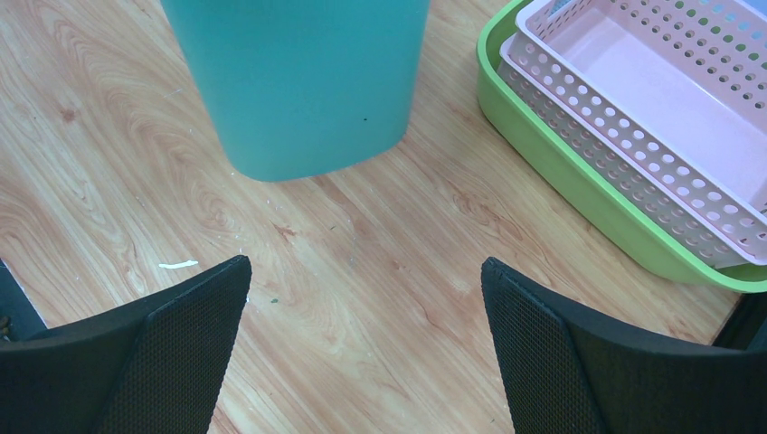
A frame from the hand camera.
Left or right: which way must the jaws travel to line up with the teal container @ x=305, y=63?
left
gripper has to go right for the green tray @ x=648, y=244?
yes
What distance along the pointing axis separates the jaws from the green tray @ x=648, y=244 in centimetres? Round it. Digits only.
12
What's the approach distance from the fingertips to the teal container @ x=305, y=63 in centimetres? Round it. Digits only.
18
